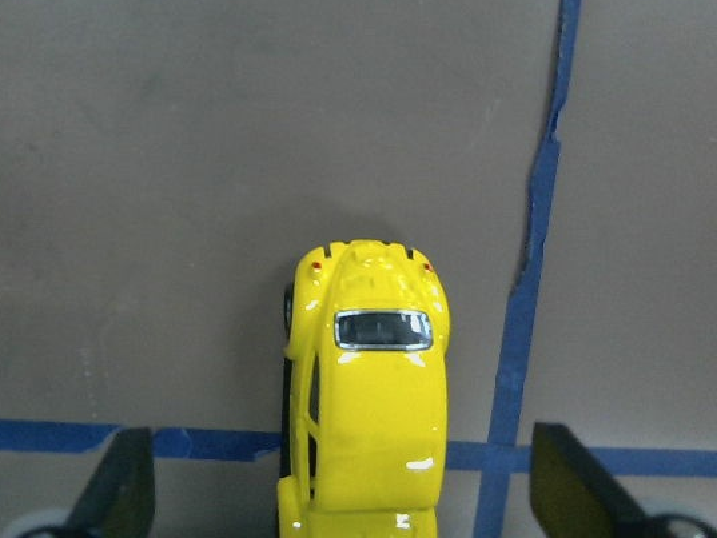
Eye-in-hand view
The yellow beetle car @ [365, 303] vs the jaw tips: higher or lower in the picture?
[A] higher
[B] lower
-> A
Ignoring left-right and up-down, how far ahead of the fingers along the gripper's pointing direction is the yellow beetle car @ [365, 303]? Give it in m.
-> 0.010 m
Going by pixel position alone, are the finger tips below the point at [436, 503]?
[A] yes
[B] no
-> B
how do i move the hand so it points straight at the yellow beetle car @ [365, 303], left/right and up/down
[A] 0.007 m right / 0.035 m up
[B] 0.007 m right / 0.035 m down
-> A
